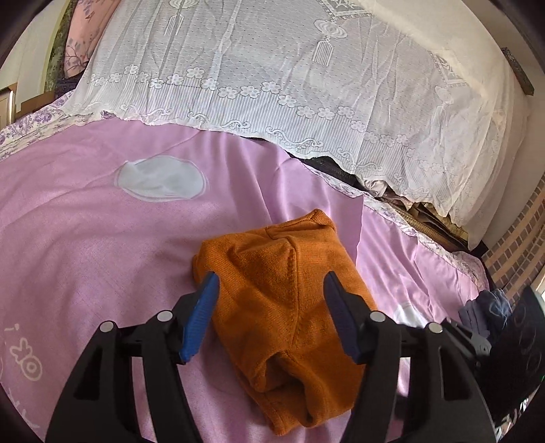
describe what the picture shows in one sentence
A black gripper with blue-grey fingertips reaches toward a crumpled orange cloth on a purple sheet, with a white lace-trimmed cover draped behind it.
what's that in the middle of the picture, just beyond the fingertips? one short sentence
It's a crumpled orange piece of fabric.
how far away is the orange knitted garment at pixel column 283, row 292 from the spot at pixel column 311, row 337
4.6 centimetres
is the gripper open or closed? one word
Open
